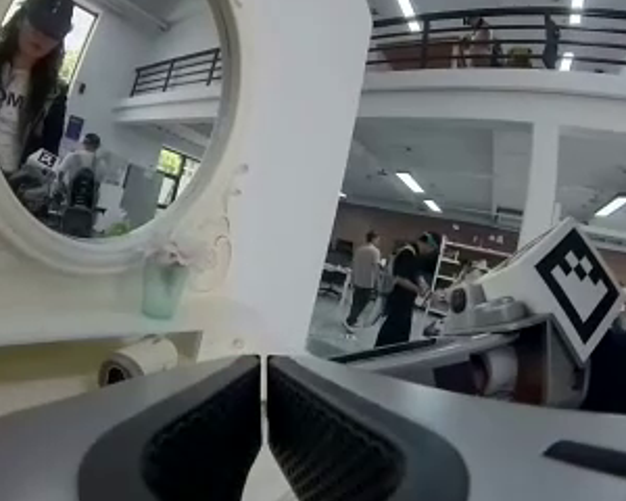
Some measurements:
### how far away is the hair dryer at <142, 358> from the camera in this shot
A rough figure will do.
Around 16 in.

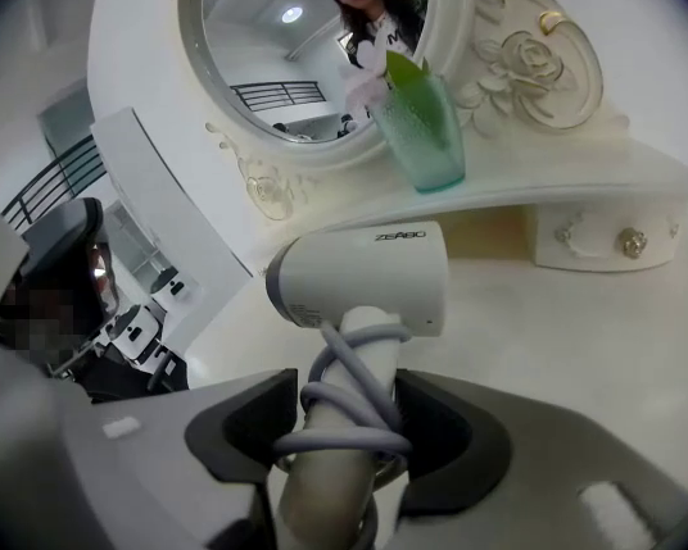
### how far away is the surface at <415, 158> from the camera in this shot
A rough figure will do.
Around 6 in.

